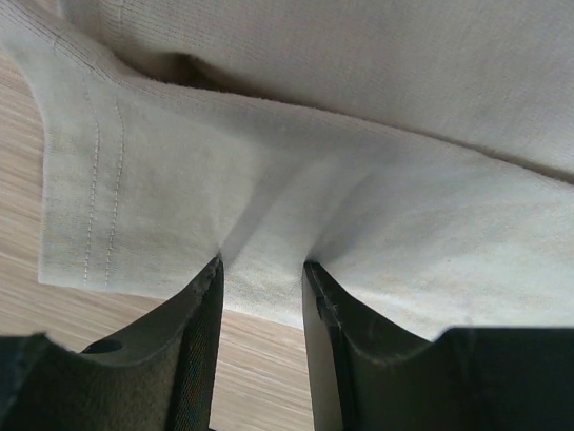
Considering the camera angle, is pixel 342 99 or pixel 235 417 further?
pixel 235 417

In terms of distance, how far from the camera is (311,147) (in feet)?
0.35

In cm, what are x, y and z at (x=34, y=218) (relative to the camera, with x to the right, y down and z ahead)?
(-9.9, 0.1, 15.8)

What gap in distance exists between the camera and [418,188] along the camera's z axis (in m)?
0.11

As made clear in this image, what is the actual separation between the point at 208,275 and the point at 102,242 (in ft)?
0.16

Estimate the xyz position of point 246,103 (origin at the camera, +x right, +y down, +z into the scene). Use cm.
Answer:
(-1.0, -2.7, 9.9)

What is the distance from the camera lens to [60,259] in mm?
164

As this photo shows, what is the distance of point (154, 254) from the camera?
0.499 ft

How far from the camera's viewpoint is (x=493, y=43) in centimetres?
8.3

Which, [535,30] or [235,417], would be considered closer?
[535,30]

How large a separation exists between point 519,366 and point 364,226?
9.4cm

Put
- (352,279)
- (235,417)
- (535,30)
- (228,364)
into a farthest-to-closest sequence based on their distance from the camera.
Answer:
(235,417) → (228,364) → (352,279) → (535,30)

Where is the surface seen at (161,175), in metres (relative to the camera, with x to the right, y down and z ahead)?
(-0.038, -0.012, 0.123)

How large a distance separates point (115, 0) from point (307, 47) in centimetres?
4.3

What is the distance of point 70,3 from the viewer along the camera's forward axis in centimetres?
9.1

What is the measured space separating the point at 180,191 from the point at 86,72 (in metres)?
0.04

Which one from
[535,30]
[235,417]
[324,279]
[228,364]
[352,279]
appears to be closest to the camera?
[535,30]

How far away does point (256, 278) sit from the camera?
0.513ft

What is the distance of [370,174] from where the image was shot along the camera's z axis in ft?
0.36

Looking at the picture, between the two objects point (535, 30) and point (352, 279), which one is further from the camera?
point (352, 279)

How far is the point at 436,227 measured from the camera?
12.3 centimetres

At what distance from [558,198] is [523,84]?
36 millimetres

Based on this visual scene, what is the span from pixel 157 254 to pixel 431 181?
9.9cm
